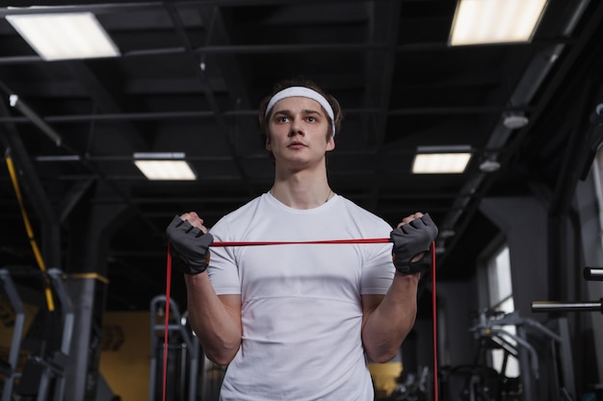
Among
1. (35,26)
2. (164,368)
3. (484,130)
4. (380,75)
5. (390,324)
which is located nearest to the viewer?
(390,324)

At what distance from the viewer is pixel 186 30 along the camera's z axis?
16.0 feet

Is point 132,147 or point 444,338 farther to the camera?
point 444,338

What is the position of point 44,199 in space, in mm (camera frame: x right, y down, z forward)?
(-2456, -9, 6516)

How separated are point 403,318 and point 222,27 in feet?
11.9

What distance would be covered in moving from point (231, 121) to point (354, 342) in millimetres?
5024

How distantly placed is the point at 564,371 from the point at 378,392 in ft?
30.1

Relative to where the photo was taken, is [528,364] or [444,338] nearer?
[528,364]

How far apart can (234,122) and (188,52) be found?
5.37ft

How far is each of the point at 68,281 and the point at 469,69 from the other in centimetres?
464

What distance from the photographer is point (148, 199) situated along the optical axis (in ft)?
24.5

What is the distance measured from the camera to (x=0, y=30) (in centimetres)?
486

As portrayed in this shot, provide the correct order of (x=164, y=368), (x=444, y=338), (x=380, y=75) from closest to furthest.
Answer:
(x=164, y=368)
(x=380, y=75)
(x=444, y=338)

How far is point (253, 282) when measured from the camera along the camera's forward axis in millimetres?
1256

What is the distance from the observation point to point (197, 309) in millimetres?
1180

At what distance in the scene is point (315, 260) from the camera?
1.24 metres

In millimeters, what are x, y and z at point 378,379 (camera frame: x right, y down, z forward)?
(1773, 4148, 15766)

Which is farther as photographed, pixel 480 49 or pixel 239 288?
pixel 480 49

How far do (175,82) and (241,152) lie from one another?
1.10 m

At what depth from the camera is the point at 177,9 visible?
4.48m

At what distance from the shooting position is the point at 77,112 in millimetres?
6098

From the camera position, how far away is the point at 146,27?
4867mm

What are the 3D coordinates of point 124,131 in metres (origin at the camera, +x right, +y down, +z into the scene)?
(-1.66, -0.65, 6.39)
